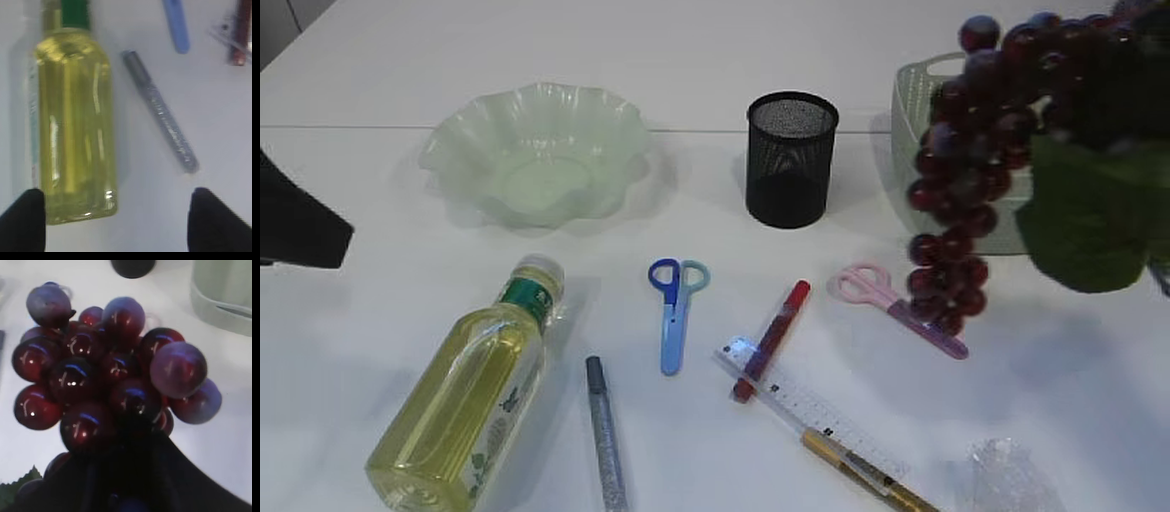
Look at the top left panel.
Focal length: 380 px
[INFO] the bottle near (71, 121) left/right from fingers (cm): 3.2 left
